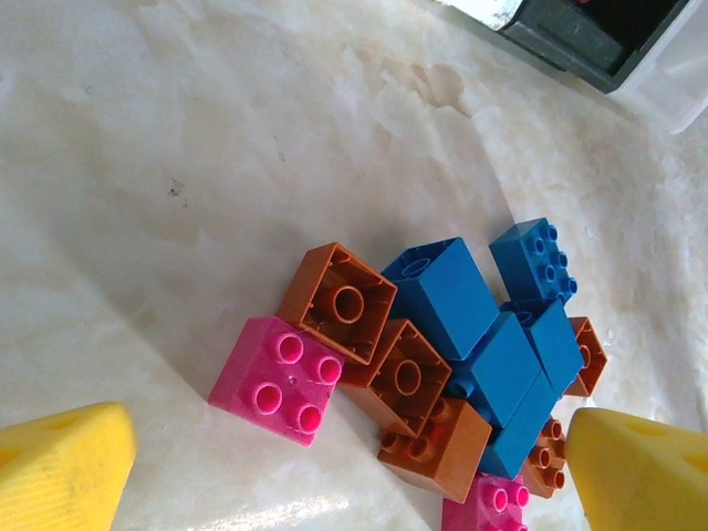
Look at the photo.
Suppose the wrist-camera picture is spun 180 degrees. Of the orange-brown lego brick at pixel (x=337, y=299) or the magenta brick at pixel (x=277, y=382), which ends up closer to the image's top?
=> the magenta brick
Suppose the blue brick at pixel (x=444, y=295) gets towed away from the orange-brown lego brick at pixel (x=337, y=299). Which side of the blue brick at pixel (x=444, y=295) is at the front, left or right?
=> right
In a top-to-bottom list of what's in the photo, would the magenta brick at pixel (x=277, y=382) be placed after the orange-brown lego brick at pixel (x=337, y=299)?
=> yes
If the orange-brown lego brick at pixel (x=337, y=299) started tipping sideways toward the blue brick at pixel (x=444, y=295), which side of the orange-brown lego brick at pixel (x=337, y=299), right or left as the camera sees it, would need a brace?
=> right
